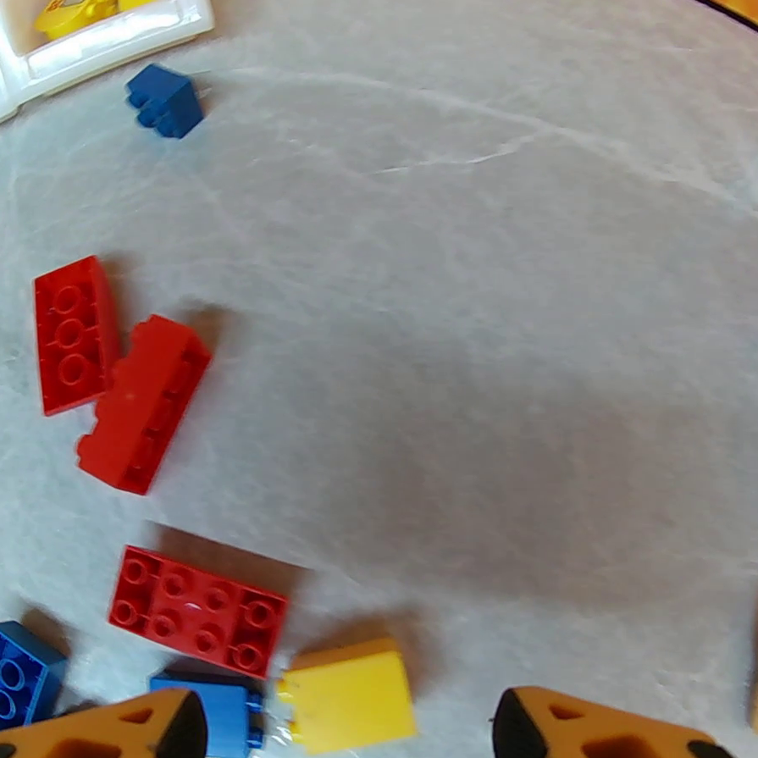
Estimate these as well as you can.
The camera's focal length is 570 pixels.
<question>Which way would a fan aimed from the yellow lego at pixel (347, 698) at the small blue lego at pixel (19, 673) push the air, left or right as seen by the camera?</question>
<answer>Left.</answer>
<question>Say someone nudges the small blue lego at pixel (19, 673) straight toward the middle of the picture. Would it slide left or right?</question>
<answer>Right.</answer>
